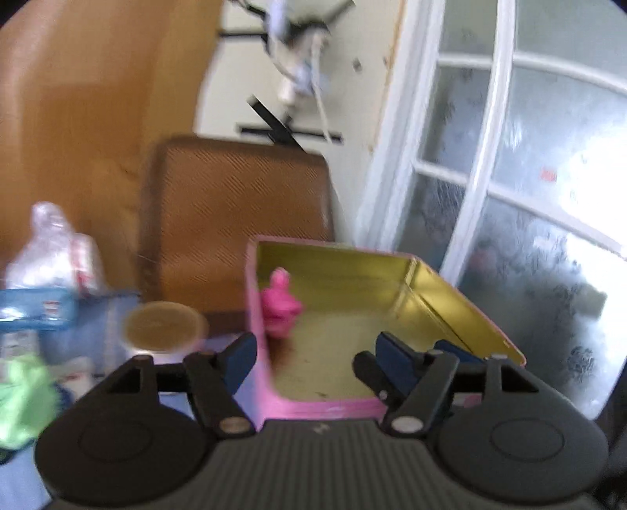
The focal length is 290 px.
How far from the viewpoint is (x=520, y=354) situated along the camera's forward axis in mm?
270

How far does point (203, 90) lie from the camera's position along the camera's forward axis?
37.7 cm

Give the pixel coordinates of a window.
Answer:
(529,196)

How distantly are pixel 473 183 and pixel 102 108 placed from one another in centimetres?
63.9

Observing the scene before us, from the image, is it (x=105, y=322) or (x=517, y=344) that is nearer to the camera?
(x=105, y=322)

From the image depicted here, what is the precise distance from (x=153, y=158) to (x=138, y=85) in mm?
124

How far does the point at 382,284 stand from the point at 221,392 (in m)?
0.483

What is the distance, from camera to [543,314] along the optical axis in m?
0.393

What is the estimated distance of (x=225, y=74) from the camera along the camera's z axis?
0.384 metres

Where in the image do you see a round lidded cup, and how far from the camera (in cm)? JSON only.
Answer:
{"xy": [165, 328], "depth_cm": 25.0}

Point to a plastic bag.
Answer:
[49, 255]

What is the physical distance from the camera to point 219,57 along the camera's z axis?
36.2cm

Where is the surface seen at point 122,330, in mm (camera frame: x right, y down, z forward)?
(-190, 58, 227)

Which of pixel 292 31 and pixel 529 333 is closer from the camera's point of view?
pixel 292 31

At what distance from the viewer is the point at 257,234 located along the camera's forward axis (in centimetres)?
49.8

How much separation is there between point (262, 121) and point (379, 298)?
1.228 ft

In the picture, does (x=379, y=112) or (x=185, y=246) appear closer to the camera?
(x=185, y=246)

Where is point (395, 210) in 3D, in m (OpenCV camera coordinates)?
(0.180, -0.142, 0.677)

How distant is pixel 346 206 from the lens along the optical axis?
66.8cm

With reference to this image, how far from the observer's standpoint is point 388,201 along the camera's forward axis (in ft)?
2.245
